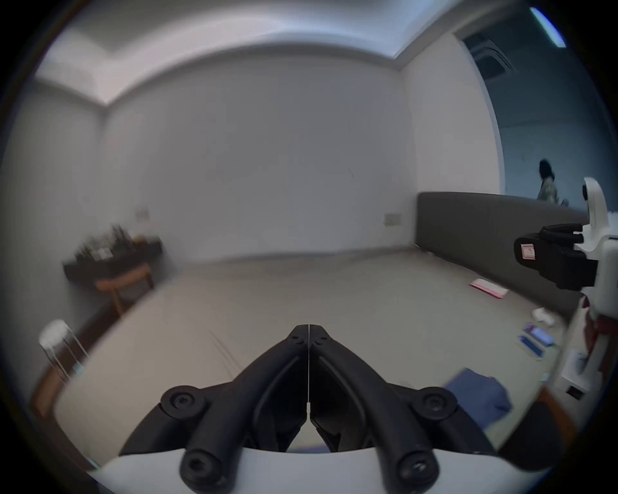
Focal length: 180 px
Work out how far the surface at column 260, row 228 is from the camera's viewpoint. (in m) I'd estimate 1.342 metres.
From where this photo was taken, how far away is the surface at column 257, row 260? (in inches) About 52.8 inches.
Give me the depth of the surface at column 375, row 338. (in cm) The depth is 51.7 centimetres.
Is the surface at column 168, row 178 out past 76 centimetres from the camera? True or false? True
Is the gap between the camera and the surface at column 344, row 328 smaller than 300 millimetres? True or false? False
